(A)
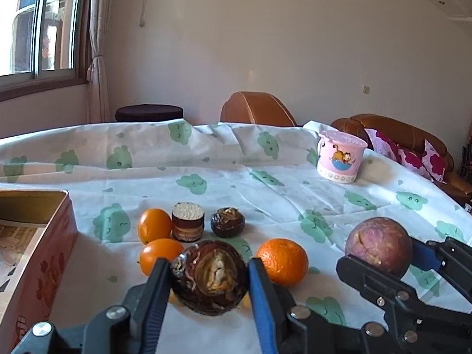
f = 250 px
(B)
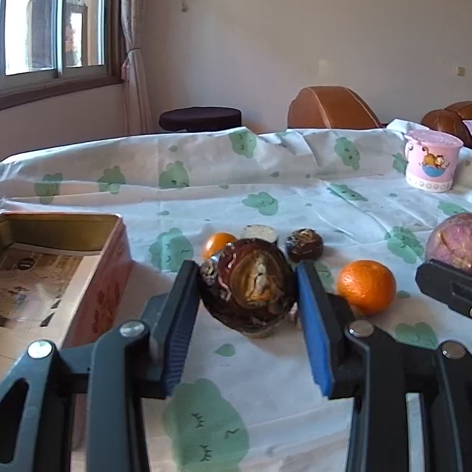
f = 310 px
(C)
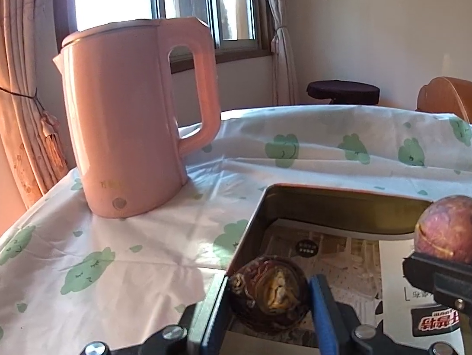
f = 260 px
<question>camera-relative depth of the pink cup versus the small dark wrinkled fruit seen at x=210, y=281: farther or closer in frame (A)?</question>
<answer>farther</answer>
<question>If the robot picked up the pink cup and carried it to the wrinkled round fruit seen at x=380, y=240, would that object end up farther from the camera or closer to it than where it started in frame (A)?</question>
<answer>closer</answer>
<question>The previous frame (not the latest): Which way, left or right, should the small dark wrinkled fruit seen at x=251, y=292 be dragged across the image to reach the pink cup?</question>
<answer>right</answer>
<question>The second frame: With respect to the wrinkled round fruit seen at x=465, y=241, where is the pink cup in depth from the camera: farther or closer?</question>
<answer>farther</answer>
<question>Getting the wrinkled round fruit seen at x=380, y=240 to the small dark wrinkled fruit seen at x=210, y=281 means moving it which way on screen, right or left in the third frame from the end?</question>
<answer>left</answer>
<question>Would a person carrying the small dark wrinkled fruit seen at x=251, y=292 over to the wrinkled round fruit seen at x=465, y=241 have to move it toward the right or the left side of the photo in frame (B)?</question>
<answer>right</answer>
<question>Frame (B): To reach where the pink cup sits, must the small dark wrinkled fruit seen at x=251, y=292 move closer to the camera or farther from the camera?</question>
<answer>farther</answer>
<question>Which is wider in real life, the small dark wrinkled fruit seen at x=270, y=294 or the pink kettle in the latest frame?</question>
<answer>the pink kettle</answer>
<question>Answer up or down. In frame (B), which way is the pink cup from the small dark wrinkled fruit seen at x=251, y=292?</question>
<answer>up</answer>
